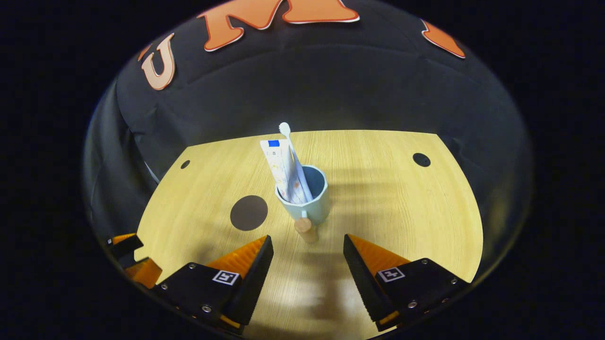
Query: How far into the scene is the spot at (346, 250), counting from the camera? Answer in a sentence.
Result: From the lens, the spot at (346, 250) is about 0.128 m away.
Query: Please identify which of the spot at (213, 106) and the spot at (290, 179) is nearest the camera. Answer in a sentence.
Result: Comparing the spot at (213, 106) with the spot at (290, 179), the nearer to the camera is the spot at (290, 179).
Query: Of the spot at (369, 95) and the spot at (302, 63), which one is farther from the camera? Answer in a sentence.
Result: Out of the spot at (302, 63) and the spot at (369, 95), the one further from the camera is the spot at (369, 95).
Query: What's farther from the viewpoint: the spot at (260, 280) or the spot at (320, 221)? Answer in a sentence.
Result: Between the spot at (260, 280) and the spot at (320, 221), the one lying at greater depth is the spot at (320, 221).
Query: Q: distance between the spot at (369, 95) and the spot at (290, 179)? Answer in a sentence.
Result: The segment joining the spot at (369, 95) and the spot at (290, 179) has a length of 0.296 m.
